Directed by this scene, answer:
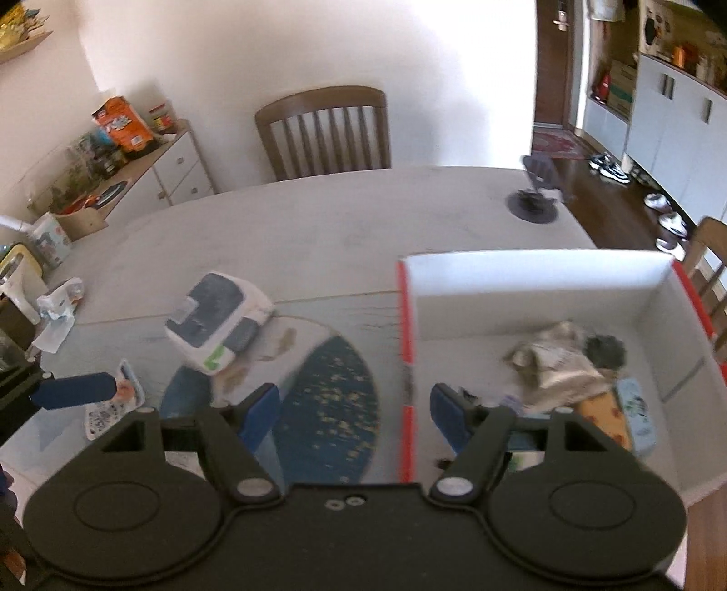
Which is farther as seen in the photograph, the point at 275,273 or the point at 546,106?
the point at 546,106

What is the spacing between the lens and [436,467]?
0.253 meters

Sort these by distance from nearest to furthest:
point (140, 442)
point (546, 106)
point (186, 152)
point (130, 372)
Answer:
1. point (140, 442)
2. point (130, 372)
3. point (186, 152)
4. point (546, 106)

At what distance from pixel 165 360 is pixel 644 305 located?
1.862 feet

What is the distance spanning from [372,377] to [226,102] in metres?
1.183

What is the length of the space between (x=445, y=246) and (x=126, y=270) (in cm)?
55.2

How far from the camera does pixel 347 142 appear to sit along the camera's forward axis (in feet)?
3.693

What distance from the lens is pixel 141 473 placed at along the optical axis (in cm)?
5.2

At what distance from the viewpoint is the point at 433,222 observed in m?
0.460

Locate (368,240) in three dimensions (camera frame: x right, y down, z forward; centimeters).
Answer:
(1.7, -9.5, 45.4)

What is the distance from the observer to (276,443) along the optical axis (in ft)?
0.961

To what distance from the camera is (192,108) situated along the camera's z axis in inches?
39.69

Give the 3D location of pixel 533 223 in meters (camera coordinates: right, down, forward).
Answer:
(0.258, -0.126, 0.431)

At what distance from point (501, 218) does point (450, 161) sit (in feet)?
2.912

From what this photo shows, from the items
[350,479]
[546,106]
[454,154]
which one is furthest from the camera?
[546,106]

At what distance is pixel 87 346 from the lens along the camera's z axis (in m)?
0.417

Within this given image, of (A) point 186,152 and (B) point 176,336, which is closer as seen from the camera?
(B) point 176,336

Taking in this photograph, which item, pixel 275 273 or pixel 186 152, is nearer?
pixel 275 273

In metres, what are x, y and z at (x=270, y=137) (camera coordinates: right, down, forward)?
(-0.302, -0.612, 1.065)

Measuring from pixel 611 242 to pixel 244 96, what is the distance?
186.3 cm

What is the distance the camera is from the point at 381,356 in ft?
1.109

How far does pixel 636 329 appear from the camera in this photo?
290 mm

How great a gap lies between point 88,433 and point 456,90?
4.386ft
